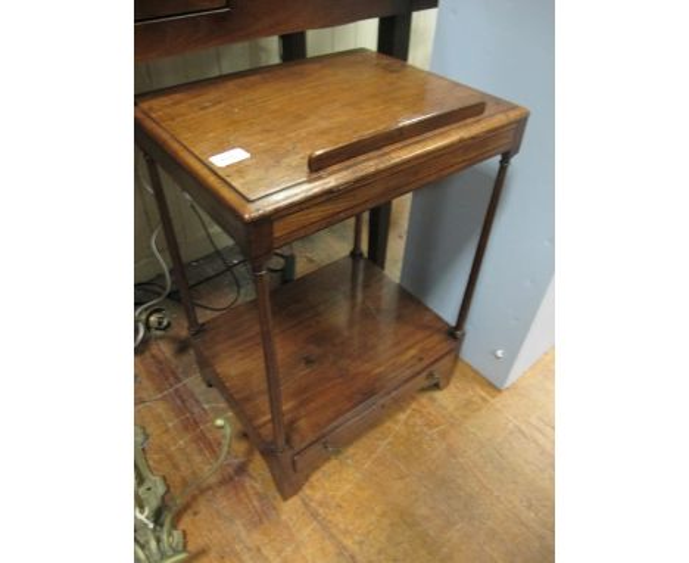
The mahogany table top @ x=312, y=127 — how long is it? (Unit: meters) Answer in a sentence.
Judging from the image, the mahogany table top @ x=312, y=127 is about 0.540 metres long.

